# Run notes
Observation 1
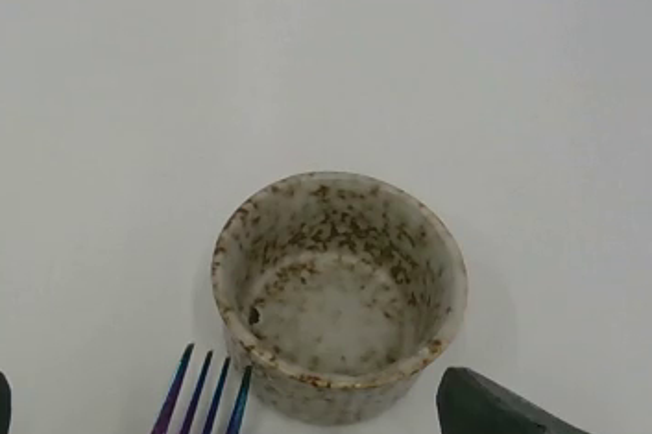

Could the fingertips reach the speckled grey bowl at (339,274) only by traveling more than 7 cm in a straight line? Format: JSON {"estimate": true}
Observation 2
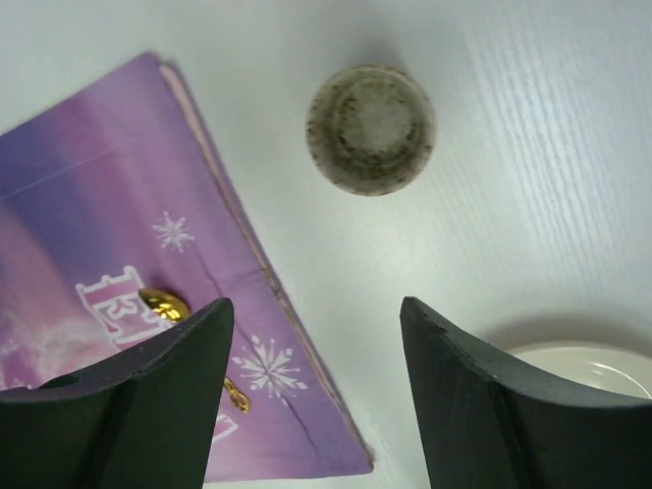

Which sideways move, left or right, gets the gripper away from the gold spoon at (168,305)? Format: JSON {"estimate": "right"}
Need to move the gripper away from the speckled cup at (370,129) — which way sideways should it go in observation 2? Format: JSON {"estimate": "left"}
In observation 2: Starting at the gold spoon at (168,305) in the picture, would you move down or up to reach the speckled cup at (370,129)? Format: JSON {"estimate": "up"}
